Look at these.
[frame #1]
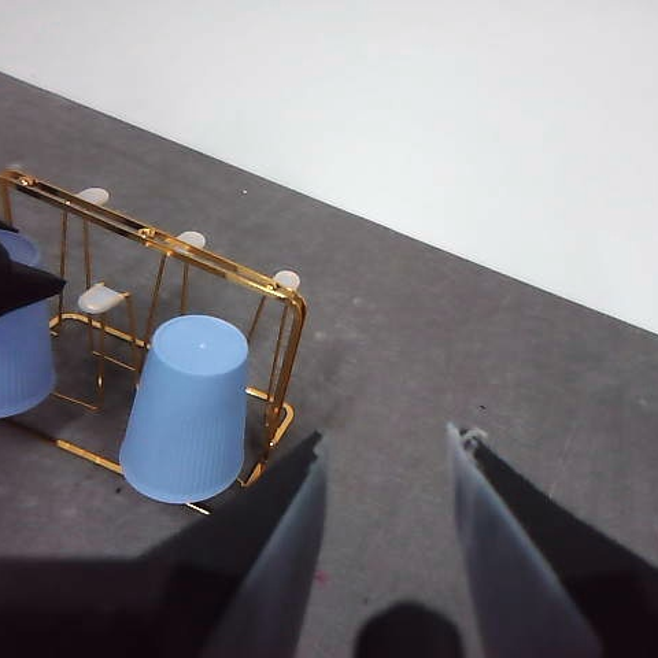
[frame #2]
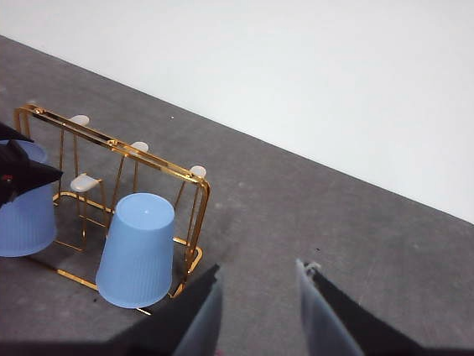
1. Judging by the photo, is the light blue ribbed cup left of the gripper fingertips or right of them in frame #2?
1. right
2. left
2
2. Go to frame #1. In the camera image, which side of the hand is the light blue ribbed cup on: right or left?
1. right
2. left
2
